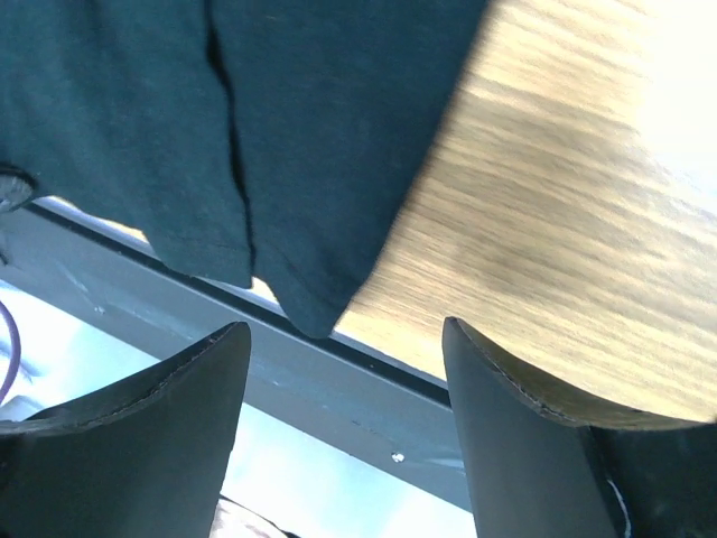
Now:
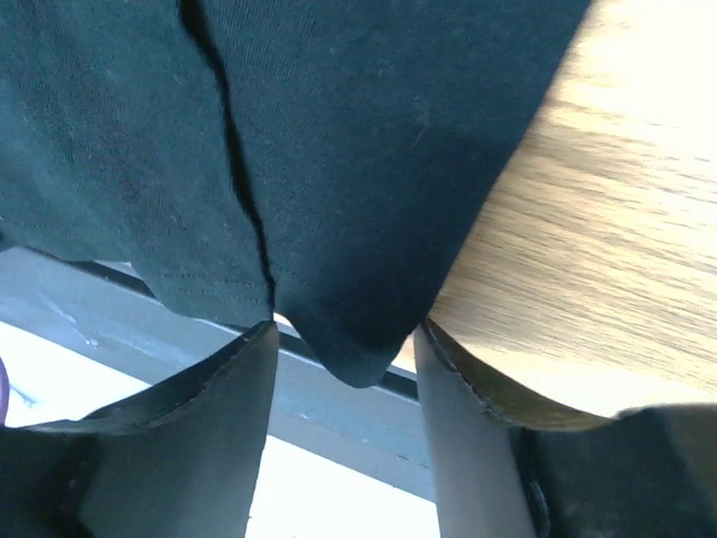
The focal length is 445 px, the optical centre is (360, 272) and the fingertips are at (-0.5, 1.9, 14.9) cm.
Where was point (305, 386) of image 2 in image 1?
[278, 355]
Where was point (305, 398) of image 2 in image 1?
[277, 366]
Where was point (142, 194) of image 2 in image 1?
[161, 172]
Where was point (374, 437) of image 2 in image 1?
[333, 404]
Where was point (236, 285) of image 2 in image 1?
[226, 249]
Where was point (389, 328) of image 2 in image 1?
[341, 288]
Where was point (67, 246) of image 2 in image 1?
[88, 206]
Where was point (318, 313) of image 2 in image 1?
[287, 275]
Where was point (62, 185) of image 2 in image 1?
[95, 159]
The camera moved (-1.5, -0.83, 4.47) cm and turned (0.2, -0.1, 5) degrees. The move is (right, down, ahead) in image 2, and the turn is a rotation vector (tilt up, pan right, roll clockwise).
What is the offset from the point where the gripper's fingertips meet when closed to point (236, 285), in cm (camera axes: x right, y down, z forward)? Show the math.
Same point in image 1: (226, 249)
Lens distortion: small
Without the rotation = (226, 249) rotated by (-0.2, 0.1, -5) degrees = (225, 262)
Parallax in y = 262 − 285 = -23 px
Pixels from centre = 262 − 272 = -10 px
Depth = (focal length × move down − pixels from centre × move ahead) ÷ parallax = (445 × (-0.83) − (-10) × 4.47) ÷ (-23) = (-369.35 − (-44.7)) ÷ (-23) = -324.65 ÷ (-23) = 14.1 cm
Right of the camera = (x − centre x) × depth ÷ focal length = (236 − 360) × 14.1 ÷ 445 = -3.9 cm
Down from the camera = (y − centre y) × depth ÷ focal length = (285 − 272) × 14.1 ÷ 445 = 0.4 cm
Offset = (right, down, depth) − fingertips = (-3.9, 0.4, 14.1) − (-0.5, 1.9, 14.9) = (-3.4, -1.5, -0.8) cm
Would closing now pinch that exact spot? maybe
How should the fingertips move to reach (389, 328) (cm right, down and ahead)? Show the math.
Same point in image 1: (341, 288)
Lens distortion: small
Without the rotation = (341, 288) rotated by (-0.2, 0.1, -5) degrees = (343, 291)
Parallax in x = 343 − 389 = -46 px
Pixels from centre = 343 − 360 = -17 px
Depth = (focal length × move right − pixels from centre × move ahead) ÷ parallax = (445 × (-1.5) − (-17) × 4.47) ÷ (-46) = (-667.5 − (-75.99)) ÷ (-46) = -591.51 ÷ (-46) = 12.9 cm
Right of the camera = (x − centre x) × depth ÷ focal length = (389 − 360) × 12.9 ÷ 445 = 0.8 cm
Down from the camera = (y − centre y) × depth ÷ focal length = (328 − 272) × 12.9 ÷ 445 = 1.6 cm
Offset = (right, down, depth) − fingertips = (0.8, 1.6, 12.9) − (-0.5, 1.9, 14.9) = (1.3, -0.3, -2.0) cm
Would closing now pinch that exact spot? maybe
